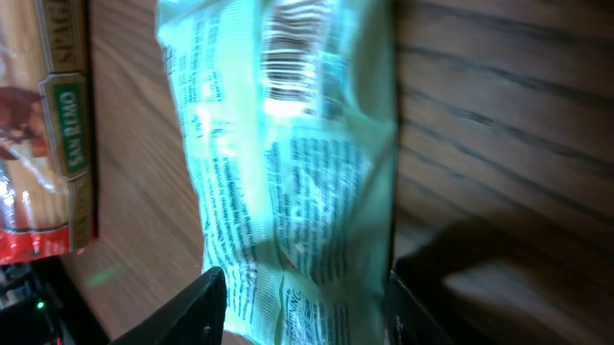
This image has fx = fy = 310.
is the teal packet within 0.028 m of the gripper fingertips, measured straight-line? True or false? false
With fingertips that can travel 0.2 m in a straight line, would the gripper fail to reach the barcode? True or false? false
